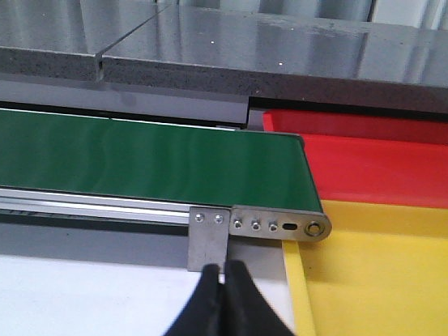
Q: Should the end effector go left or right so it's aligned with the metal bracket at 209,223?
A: left
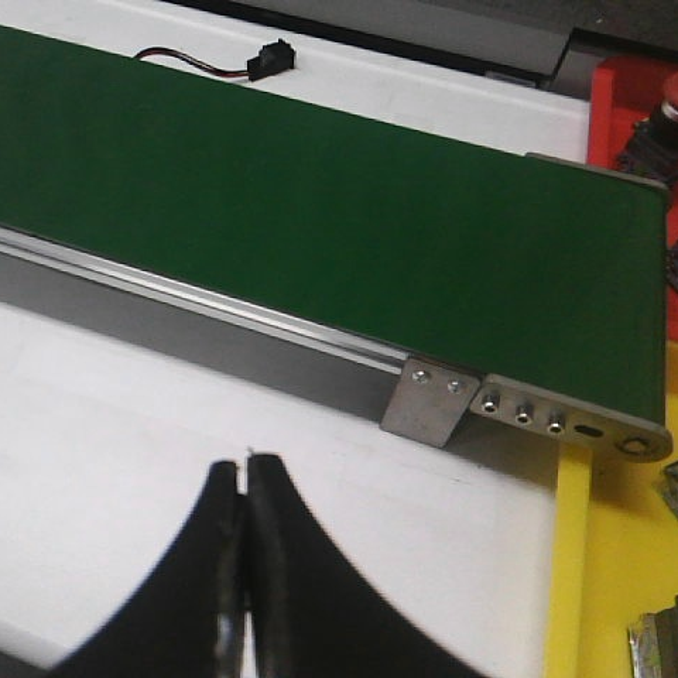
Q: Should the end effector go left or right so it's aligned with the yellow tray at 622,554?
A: right
